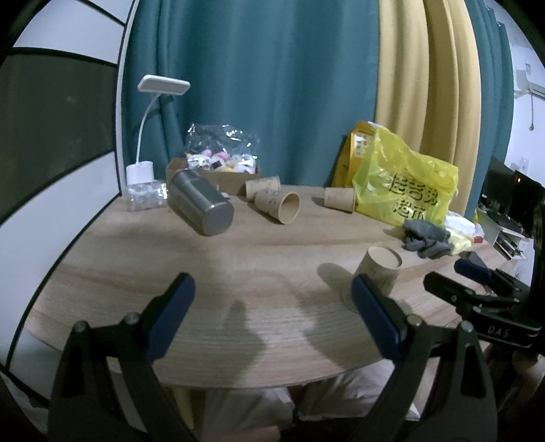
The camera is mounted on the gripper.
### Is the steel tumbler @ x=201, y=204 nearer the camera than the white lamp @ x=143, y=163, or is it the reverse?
the steel tumbler

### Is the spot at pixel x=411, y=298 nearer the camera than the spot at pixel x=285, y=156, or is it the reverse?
the spot at pixel x=411, y=298

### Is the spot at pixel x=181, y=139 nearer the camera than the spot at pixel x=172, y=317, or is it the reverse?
the spot at pixel x=172, y=317

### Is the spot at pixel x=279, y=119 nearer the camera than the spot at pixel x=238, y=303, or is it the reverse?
the spot at pixel x=238, y=303

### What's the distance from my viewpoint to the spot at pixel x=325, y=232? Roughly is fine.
45 cm

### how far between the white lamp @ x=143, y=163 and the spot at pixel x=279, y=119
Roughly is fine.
43 cm

